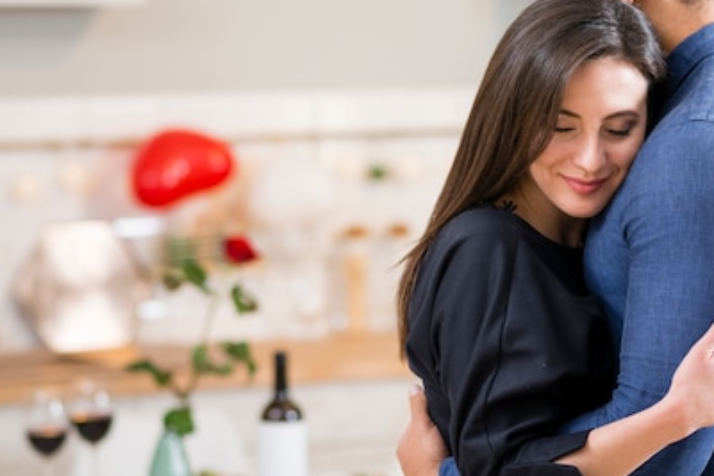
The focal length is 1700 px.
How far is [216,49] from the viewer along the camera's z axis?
4.99 meters

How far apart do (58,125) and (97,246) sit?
360 mm

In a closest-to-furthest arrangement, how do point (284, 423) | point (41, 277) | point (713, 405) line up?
point (713, 405)
point (284, 423)
point (41, 277)

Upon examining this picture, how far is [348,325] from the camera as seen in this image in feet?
16.3

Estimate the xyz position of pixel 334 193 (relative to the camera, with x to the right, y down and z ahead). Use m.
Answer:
(-0.06, -0.13, 4.93)

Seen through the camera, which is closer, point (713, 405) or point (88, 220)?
point (713, 405)

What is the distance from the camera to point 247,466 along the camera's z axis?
12.9 ft

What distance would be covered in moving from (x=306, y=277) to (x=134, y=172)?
592 millimetres

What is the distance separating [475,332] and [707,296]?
0.25 meters

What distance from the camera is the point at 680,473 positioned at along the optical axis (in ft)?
5.37

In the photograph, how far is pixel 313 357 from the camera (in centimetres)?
453

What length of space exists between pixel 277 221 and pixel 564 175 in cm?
311

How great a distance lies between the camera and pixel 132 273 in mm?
4867

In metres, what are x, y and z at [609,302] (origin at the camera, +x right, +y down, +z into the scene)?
(0.26, 0.07, 1.74)

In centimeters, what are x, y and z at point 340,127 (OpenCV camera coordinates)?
(-5, -33, 504)

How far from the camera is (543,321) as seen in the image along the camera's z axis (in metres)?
1.70

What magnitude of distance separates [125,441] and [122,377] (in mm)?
572

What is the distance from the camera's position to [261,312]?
195 inches

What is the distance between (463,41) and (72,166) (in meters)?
1.23

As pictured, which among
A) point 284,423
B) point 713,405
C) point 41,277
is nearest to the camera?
point 713,405

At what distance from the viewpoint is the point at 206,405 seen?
14.4 feet

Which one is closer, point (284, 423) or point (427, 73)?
point (284, 423)

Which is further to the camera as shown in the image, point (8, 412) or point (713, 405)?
point (8, 412)
